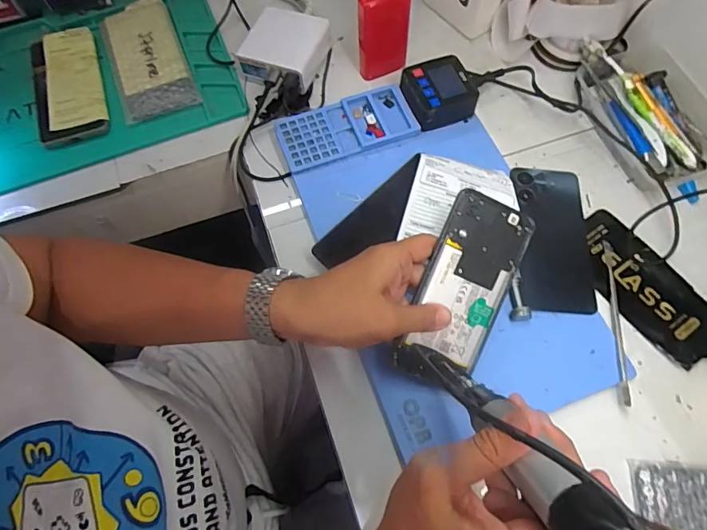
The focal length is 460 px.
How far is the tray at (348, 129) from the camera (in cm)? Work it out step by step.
Edges: (280, 148), (409, 107)
Real span parallel to the image plane ≈ 15.0 cm
Apparent span = √((409 - 280)² + (148 - 107)²) = 135 px
Distance from the camera = focal length × real span / apparent span = 460 × 15.0 / 135 = 51.1 cm
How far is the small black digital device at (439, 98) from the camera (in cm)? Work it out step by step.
Edges: (409, 106), (476, 85)
Real span parallel to the image plane ≈ 7.9 cm
Apparent span = √((476 - 409)² + (106 - 85)²) = 70 px
Distance from the camera = focal length × real span / apparent span = 460 × 7.9 / 70 = 51.9 cm
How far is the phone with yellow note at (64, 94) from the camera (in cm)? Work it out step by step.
Edges: (56, 31), (77, 141)
Real span parallel to the image plane ≈ 13.5 cm
Apparent span = √((77 - 56)² + (141 - 31)²) = 112 px
Distance from the camera = focal length × real span / apparent span = 460 × 13.5 / 112 = 55.4 cm
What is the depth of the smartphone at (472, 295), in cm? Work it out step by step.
Edges: (500, 202), (423, 376)
Real span parallel to the image plane ≈ 16.3 cm
Apparent span = √((500 - 423)² + (376 - 202)²) = 190 px
Distance from the camera = focal length × real span / apparent span = 460 × 16.3 / 190 = 39.5 cm
